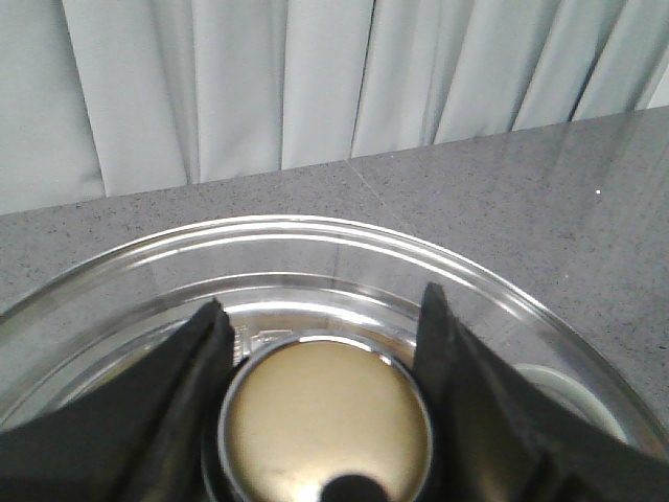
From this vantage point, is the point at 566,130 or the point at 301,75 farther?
the point at 566,130

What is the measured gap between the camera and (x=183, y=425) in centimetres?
8.6

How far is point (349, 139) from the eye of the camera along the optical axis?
62.0 cm

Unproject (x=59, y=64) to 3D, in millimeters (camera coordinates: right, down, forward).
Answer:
(-231, -136, 432)

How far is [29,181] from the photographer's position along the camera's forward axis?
481 mm

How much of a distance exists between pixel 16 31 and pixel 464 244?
0.435 metres

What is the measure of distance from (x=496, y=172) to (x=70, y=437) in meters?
0.634

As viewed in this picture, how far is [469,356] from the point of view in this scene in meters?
0.096

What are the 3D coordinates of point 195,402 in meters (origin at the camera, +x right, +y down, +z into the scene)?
(-0.025, 0.031, 0.092)

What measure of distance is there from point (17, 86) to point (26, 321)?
346 millimetres

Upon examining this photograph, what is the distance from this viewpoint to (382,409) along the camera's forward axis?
9.8 cm

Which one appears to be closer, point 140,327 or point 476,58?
point 140,327

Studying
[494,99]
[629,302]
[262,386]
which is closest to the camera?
[262,386]

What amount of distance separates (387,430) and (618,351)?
40.8cm

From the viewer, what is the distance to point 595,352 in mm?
164

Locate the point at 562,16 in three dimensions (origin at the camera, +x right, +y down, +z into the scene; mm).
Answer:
(282, -262, 641)

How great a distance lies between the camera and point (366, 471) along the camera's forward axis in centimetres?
8.8

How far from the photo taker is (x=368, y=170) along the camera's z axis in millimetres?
620

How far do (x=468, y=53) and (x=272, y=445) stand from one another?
604 millimetres

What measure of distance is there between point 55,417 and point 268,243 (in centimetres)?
13.0

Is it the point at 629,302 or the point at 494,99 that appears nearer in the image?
the point at 629,302

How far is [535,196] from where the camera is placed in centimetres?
61.1

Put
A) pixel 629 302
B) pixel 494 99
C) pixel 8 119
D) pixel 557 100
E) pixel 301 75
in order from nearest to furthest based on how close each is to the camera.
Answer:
pixel 8 119 → pixel 629 302 → pixel 301 75 → pixel 494 99 → pixel 557 100
